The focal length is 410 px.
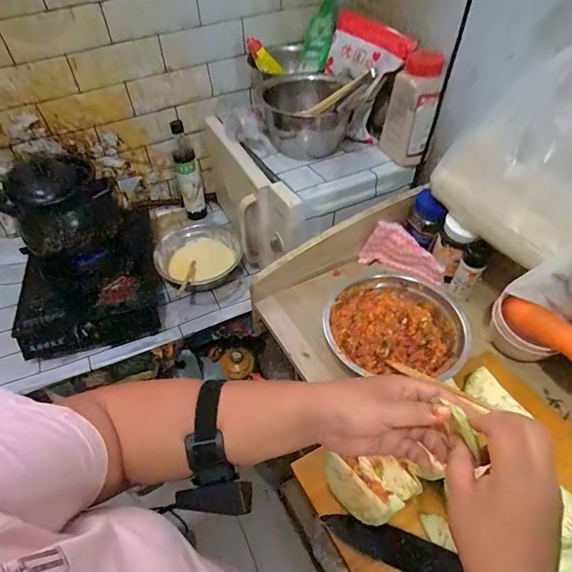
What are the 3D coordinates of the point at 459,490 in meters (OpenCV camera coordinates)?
(0.135, 0.161, 0.314)

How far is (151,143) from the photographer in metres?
1.030

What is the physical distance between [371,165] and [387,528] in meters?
0.652

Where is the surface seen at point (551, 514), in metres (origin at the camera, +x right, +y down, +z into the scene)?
(0.188, 0.163, 0.287)

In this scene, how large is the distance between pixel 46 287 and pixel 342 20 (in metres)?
0.793

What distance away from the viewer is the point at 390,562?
17.57 inches

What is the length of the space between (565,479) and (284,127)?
0.737 m

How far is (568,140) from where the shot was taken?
1.746 ft

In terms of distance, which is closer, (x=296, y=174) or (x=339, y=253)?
(x=339, y=253)

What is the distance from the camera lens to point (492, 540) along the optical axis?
28.7 cm

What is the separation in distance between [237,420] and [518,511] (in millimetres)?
229

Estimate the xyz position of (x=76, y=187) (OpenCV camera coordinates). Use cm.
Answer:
(-48.1, -22.2, 93.8)

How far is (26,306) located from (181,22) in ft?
2.275

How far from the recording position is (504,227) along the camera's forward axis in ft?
1.952

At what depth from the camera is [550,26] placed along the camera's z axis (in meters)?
0.599

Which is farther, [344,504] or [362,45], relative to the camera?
[362,45]

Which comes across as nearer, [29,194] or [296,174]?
[296,174]

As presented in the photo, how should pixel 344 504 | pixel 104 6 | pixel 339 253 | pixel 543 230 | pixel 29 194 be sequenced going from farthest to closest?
pixel 29 194 > pixel 104 6 > pixel 339 253 > pixel 543 230 > pixel 344 504

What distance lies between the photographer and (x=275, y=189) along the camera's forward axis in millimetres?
809

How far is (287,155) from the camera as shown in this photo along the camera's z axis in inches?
35.27

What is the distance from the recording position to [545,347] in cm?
58.3

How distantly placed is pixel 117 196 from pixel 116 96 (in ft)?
0.782

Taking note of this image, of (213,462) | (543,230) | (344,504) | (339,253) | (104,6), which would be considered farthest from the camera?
(104,6)
